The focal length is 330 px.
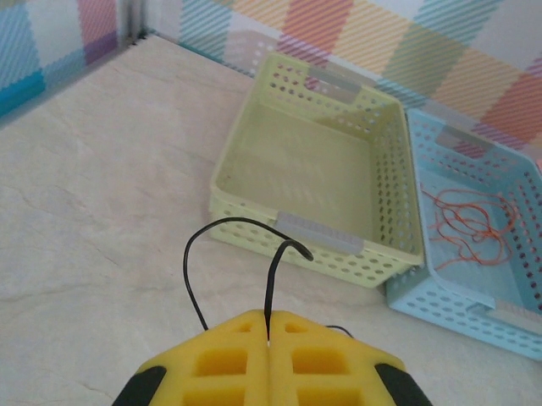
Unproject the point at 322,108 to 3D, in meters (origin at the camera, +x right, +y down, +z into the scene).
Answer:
(0.086, -0.146, 0.508)

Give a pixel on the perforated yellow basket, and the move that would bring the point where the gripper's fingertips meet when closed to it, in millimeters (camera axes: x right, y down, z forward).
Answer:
[339,254], offset (69, 13, 224)

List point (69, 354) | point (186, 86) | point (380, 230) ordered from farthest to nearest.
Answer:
point (186, 86) → point (380, 230) → point (69, 354)

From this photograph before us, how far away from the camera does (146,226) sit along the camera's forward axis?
33.5 centimetres

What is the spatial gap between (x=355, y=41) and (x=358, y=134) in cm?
14.1

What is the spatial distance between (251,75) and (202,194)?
1.032 feet

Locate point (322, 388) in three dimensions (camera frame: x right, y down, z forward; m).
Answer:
(0.010, 0.033, 0.059)

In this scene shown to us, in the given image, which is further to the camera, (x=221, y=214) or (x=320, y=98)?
(x=320, y=98)

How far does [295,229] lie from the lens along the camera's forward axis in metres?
0.284

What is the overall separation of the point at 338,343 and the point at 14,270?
0.305 metres

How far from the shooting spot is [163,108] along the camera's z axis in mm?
453

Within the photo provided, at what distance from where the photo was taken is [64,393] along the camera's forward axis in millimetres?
235

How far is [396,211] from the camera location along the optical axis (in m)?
0.377

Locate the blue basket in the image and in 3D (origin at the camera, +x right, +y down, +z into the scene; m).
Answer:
(440, 296), at (0.162, 0.086, 0.306)

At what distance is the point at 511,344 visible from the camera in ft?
1.130

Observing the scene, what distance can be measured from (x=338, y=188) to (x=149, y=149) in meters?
0.246

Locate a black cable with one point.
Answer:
(246, 221)

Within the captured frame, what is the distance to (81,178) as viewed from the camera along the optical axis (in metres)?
0.348

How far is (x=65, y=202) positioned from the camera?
12.84 inches

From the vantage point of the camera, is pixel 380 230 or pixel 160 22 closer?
pixel 380 230
